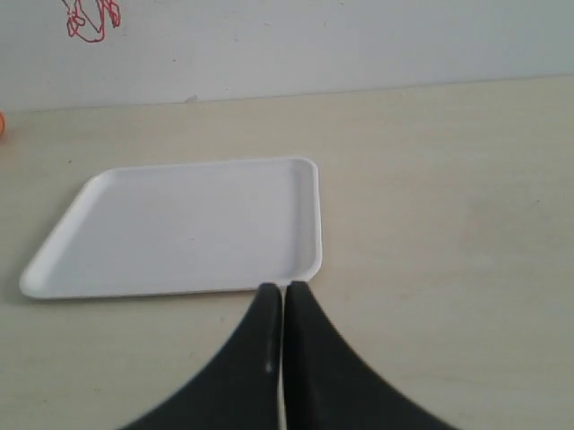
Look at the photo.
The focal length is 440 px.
How far is the surface at <201, 226> to the surface at <421, 256>? around 0.207 meters
How far is the surface at <75, 28> to the surface at <124, 186>? around 0.290 meters
How far is the surface at <178, 255> to the surface at <200, 205>? around 0.075 meters
From the camera's point of view, is the surface at <421, 256> or the surface at <75, 28> farther away? the surface at <75, 28>
The surface at <556, 254> — depth? around 0.356 meters
